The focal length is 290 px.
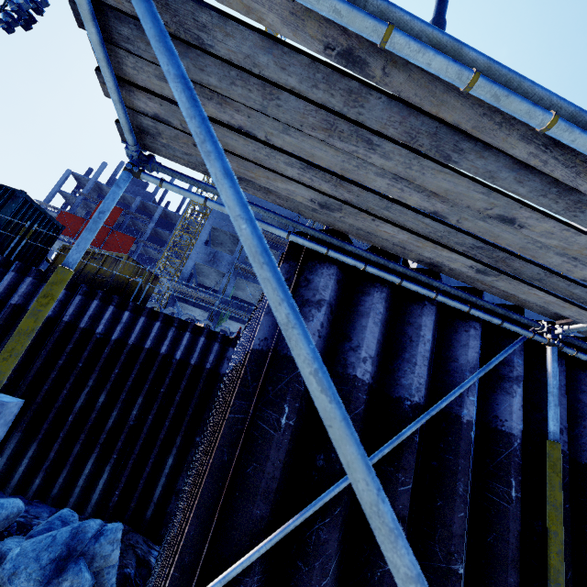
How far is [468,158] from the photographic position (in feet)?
4.98

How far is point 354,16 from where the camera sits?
0.99m

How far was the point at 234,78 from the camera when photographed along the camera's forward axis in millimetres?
1492

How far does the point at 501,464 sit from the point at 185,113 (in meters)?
3.27

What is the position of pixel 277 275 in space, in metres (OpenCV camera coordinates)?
(-0.03, -0.04, 0.59)

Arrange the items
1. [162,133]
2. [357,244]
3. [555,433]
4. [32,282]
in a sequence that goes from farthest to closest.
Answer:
1. [357,244]
2. [32,282]
3. [555,433]
4. [162,133]

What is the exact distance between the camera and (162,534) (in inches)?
317

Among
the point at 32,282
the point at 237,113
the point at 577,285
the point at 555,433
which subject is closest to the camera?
the point at 237,113

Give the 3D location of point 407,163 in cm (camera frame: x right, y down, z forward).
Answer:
(64, -73, 165)

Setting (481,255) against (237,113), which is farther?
(481,255)

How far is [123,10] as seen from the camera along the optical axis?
4.42ft

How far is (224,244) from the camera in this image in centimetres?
3216

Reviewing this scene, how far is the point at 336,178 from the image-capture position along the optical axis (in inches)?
74.9

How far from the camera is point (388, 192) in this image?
1890 mm

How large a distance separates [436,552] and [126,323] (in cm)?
969

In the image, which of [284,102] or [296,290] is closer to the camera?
[284,102]

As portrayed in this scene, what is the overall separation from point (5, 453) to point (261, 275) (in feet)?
36.8

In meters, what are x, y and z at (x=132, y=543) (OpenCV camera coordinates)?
(-4.01, 6.23, 7.32)

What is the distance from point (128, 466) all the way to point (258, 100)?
10.0 metres

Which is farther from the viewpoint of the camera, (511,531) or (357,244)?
(357,244)

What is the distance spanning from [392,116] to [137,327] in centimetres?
984

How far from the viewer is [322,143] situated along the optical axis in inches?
66.8

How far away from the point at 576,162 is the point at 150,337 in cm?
1016
